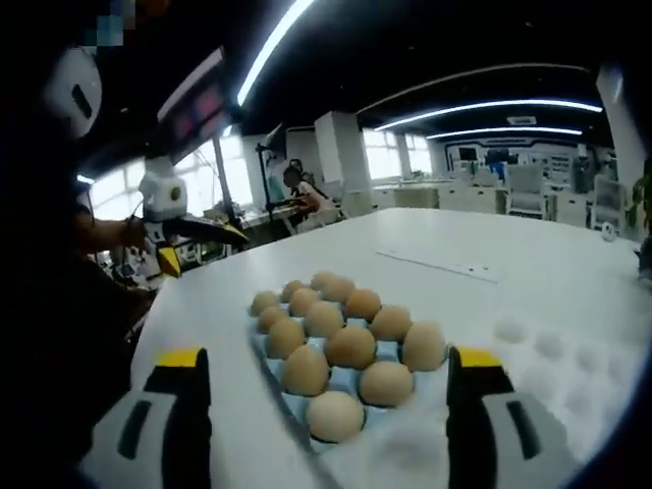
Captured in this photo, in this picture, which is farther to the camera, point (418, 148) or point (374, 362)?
point (418, 148)

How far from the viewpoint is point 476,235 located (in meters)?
0.48

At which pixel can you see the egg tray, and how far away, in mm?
[288, 395], 135 mm

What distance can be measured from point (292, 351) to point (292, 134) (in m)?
5.29

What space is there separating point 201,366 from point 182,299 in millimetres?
438

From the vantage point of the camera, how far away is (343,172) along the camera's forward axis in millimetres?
4114

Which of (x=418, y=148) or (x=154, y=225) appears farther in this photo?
(x=418, y=148)

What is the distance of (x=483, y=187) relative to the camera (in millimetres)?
1802

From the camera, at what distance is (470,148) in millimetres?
3950

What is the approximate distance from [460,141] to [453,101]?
259.7 cm

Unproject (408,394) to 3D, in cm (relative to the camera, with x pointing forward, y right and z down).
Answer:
(11.7, 5.5, 9.9)

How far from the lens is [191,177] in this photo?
3580mm

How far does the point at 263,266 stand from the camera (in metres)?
0.55

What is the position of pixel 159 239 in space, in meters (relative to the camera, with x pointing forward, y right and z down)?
(0.234, -0.241, -0.017)

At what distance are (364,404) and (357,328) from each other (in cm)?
6.7

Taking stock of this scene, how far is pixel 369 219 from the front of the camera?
0.92m

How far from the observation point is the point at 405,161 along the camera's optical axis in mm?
5508

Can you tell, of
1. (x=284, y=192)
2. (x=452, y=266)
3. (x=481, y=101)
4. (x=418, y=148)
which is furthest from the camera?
(x=418, y=148)
